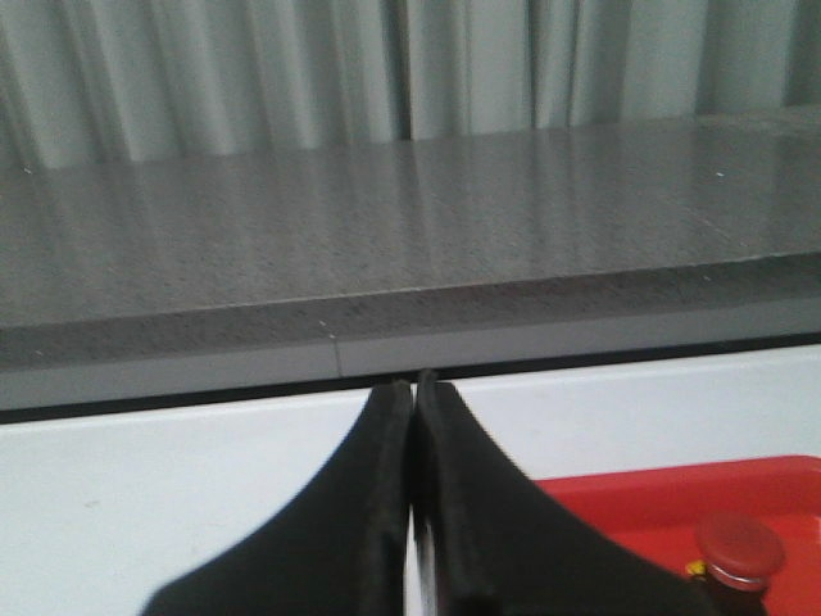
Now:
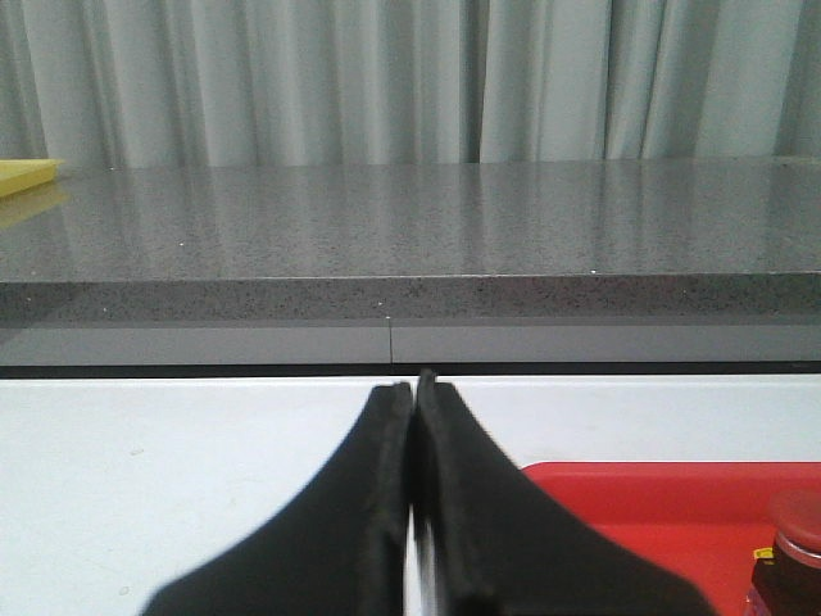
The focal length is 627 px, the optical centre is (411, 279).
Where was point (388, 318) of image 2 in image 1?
[331, 337]
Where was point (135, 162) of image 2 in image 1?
[51, 161]
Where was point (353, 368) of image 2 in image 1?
[301, 387]
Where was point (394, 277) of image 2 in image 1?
[334, 298]
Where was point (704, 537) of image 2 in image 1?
[640, 539]
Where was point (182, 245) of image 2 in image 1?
[112, 271]
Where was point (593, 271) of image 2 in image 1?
[527, 275]
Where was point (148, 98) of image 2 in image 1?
[55, 92]
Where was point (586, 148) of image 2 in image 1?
[516, 116]
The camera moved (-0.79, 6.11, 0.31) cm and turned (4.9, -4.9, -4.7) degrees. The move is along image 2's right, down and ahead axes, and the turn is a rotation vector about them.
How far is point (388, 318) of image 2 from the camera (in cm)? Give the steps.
Match in image 1: (331, 337)
Lens distortion: small
With the camera's turn undone = (331, 337) rotated by (-4.9, 4.9, 4.7) degrees = (378, 386)
Disparity in y = 386 - 318 = 68 px
Pixels from centre = 386 - 279 = 107 px
Depth = (focal length × move down - pixels from centre × move ahead) / disparity = (627 × 6.11 - 107 × 0.31) / 68 = (3830.97 - 33.17) / 68 = 3797.8 / 68 = 55.9 cm
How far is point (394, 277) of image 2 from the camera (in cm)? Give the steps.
Match in image 1: (334, 298)
Lens distortion: small
With the camera's turn undone = (334, 298) rotated by (-4.9, 4.9, 4.7) degrees = (384, 347)
Disparity in y = 347 - 277 = 70 px
Pixels from centre = 347 - 279 = 68 px
Depth = (focal length × move down - pixels from centre × move ahead) / disparity = (627 × 6.11 - 68 × 0.31) / 70 = (3830.97 - 21.08) / 70 = 3809.89 / 70 = 54.4 cm
